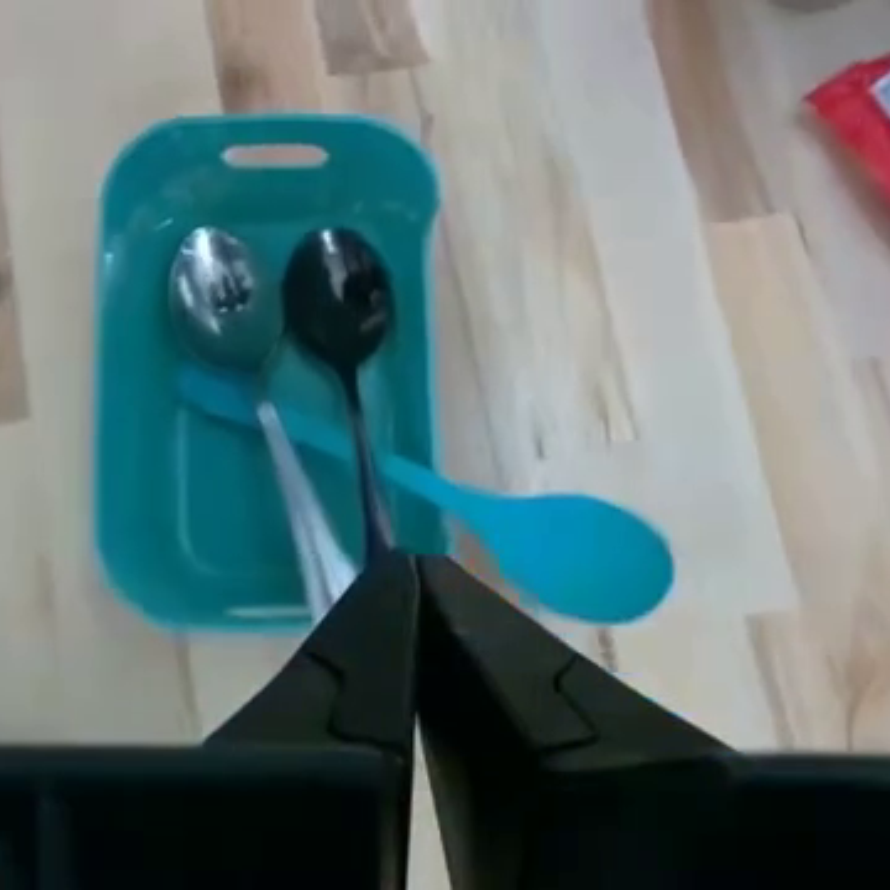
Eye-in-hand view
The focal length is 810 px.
- What's the along-axis gap between the gripper tips and the rectangular teal plastic tray at (144, 535)?
A) 5 inches
B) 10 inches
- A
- For the rectangular teal plastic tray at (144, 535), what's the left/right correction for the gripper?
A) right 3 inches
B) left 3 inches
- B
